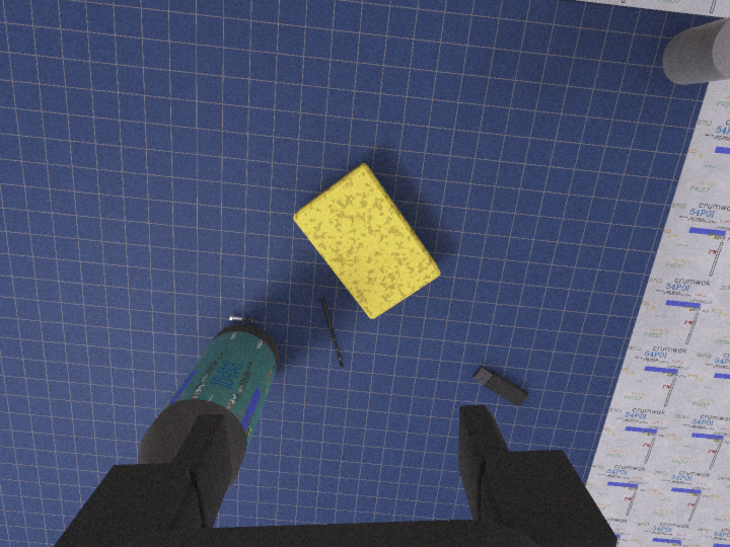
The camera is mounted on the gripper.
For this image, determine the depth of the USB stick seen at (501, 386). A rough figure will do. 396 mm
For this image, determine the depth of the sponge seen at (367, 241). A rough figure will do. 338 mm
For this image, determine the depth of the spot at pixel (386, 44). A rough figure will do. 324 mm
For this image, determine the depth of the spot at pixel (562, 251). A rough figure will do. 368 mm
For this image, determine the depth of the bottle seen at (218, 390). A rough figure will do. 296 mm
For this image, determine the depth of the cylinder seen at (699, 54). A rough figure will do. 289 mm
Depth of the bolt seen at (241, 318) from the viewer? A rough figure will do. 384 mm
Between the spot at pixel (265, 154) and the spot at pixel (667, 508), which is nearer the lens? the spot at pixel (265, 154)
